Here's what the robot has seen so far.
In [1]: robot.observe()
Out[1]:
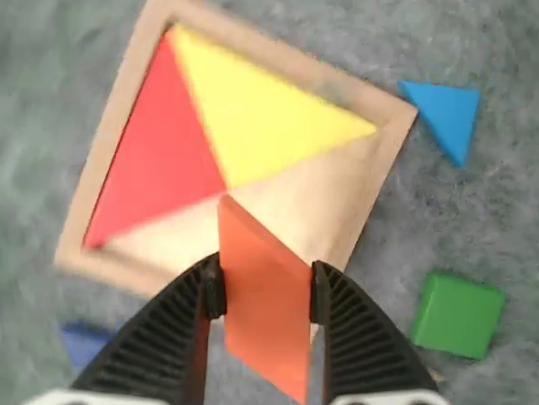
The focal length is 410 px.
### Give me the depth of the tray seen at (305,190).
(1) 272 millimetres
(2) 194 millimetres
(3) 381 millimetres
(2)

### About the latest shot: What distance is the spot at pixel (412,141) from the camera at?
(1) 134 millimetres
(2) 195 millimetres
(2)

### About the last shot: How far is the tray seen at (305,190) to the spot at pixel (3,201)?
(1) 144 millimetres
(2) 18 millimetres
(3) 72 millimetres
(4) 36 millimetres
(1)

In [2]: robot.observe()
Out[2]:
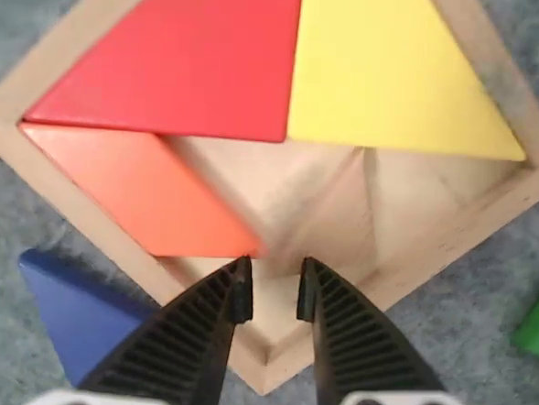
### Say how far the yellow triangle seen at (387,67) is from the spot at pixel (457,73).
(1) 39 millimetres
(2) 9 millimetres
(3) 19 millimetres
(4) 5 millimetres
(3)

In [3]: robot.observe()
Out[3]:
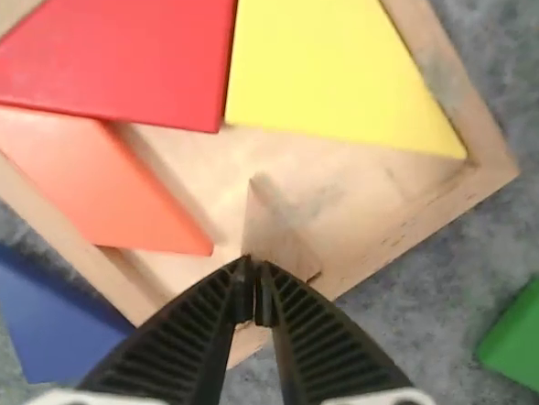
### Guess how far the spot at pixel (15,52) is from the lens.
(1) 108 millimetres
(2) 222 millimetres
(1)

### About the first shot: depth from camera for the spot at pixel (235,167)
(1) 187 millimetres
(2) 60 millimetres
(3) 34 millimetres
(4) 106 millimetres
(1)

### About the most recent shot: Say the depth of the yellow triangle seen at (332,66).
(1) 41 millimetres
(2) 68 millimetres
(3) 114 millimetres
(3)

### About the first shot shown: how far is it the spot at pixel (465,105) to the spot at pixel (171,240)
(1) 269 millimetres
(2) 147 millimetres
(2)

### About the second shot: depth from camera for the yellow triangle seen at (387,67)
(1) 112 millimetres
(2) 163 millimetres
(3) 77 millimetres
(1)

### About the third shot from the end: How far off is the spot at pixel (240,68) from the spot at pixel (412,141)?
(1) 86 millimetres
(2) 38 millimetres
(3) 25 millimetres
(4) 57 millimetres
(1)

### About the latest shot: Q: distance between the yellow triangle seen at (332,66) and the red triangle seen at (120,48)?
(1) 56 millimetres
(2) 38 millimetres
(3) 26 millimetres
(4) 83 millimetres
(1)

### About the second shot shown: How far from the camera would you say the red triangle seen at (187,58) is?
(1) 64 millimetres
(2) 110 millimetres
(2)

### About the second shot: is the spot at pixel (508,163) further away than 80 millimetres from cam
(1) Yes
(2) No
(1)

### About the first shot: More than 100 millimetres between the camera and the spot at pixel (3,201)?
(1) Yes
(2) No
(1)

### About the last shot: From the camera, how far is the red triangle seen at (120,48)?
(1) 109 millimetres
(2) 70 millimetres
(1)

